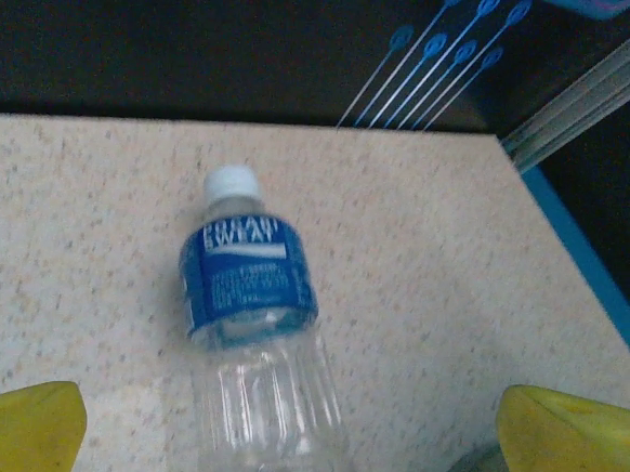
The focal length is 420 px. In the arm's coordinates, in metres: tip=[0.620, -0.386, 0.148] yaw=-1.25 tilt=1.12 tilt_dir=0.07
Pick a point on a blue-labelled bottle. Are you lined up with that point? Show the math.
Blue-labelled bottle: pixel (273, 435)
Spot straight below the gripper: (164, 465)
Gap right in the image ~ 0.052 m
Gap up in the image ~ 0.016 m
Image right, in the arm's axes = (cos(yaw), sin(yaw)) = (cos(-1.25), sin(-1.25)) = (0.315, -0.949)
Image up, in the arm's axes = (-sin(yaw), cos(yaw)) = (0.949, 0.315)
Move = gap right * image right + gap up * image up = 0.052 * (0.315, -0.949) + 0.016 * (0.949, 0.315) = (0.032, -0.044) m
Target = tip + move = (0.620, -0.386) + (0.032, -0.044) = (0.652, -0.430) m
Length of the move = sqrt(0.032**2 + (-0.044)**2) = 0.054 m
Lined up (within 0.02 m)? 0.054 >= 0.02, so no
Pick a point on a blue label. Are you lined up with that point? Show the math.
Blue label: pixel (244, 261)
Spot straight below the gripper: (164, 465)
Gap right in the image ~ 0.007 m
Gap up in the image ~ 0.072 m
Image right, in the arm's axes = (cos(yaw), sin(yaw)) = (cos(-1.25), sin(-1.25)) = (0.315, -0.949)
Image up, in the arm's axes = (-sin(yaw), cos(yaw)) = (0.949, 0.315)
Move = gap right * image right + gap up * image up = 0.007 * (0.315, -0.949) + 0.072 * (0.949, 0.315) = (0.071, 0.016) m
Target = tip + move = (0.620, -0.386) + (0.071, 0.016) = (0.691, -0.370) m
Length of the move = sqrt(0.071**2 + 0.016**2) = 0.073 m
Lined up (within 0.02 m)? 0.073 >= 0.02, so no
